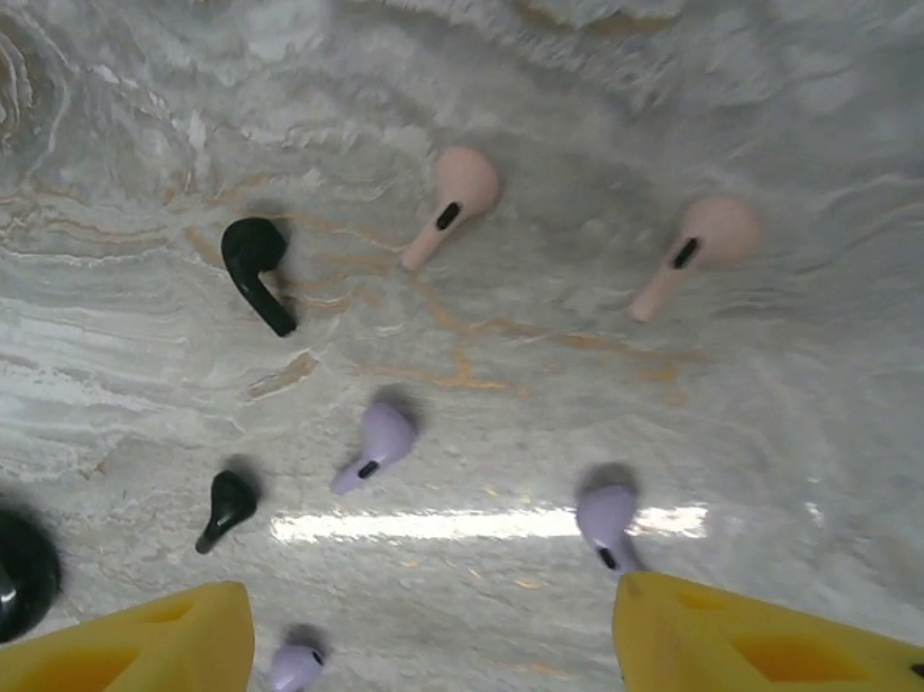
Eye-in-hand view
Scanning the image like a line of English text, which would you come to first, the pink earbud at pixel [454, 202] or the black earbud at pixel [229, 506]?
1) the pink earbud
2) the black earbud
2) the black earbud

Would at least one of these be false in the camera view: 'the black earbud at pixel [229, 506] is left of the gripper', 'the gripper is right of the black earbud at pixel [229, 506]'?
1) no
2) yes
1) no

